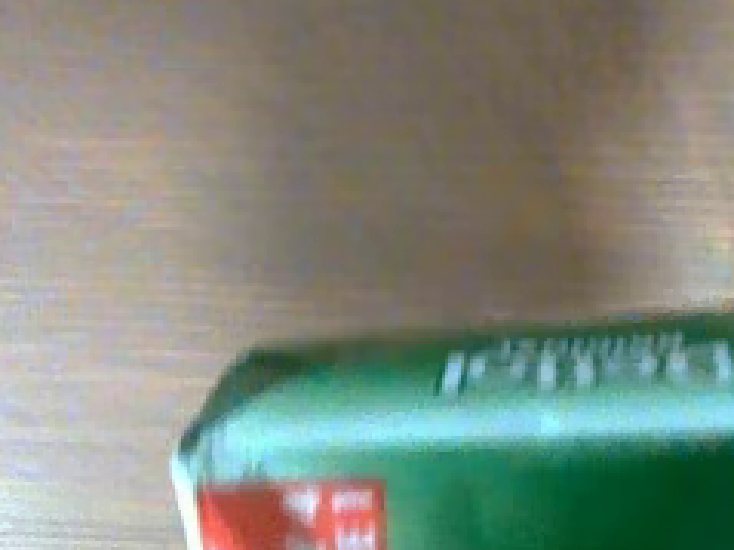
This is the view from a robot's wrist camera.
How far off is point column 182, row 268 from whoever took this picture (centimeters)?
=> 17.9
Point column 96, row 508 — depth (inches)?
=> 7.7
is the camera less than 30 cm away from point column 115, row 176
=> yes
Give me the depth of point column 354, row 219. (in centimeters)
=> 17.0
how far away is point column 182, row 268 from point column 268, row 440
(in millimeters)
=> 118
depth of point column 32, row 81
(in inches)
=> 7.0
